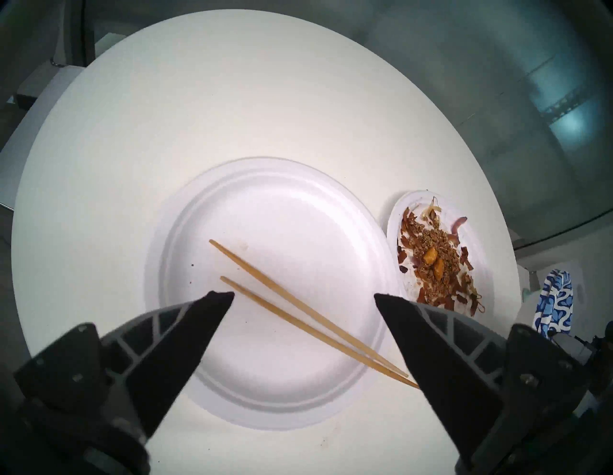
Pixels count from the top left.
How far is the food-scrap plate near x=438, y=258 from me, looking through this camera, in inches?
12.8 inches
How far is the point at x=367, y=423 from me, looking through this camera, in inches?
8.6 inches
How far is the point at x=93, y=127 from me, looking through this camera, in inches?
7.5 inches
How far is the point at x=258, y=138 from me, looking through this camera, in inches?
10.9 inches
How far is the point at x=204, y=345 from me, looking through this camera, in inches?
3.4 inches
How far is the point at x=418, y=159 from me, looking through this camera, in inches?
17.1 inches
